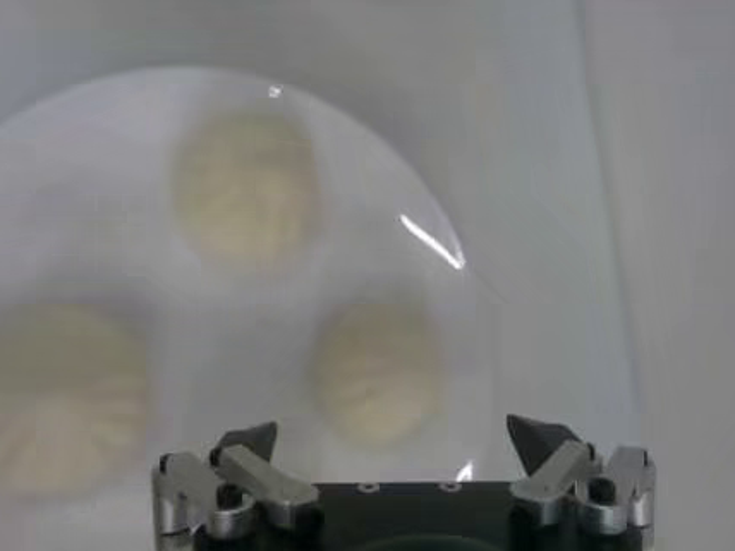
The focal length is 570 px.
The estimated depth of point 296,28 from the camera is 0.368 m.
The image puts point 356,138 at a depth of 0.346 m.
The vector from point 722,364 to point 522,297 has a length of 0.159 m.
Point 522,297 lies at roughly 0.422 m from the camera.
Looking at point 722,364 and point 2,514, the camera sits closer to point 2,514.
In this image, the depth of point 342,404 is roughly 0.330 m.
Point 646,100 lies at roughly 0.471 m from the camera.
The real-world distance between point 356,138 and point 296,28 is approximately 0.088 m.
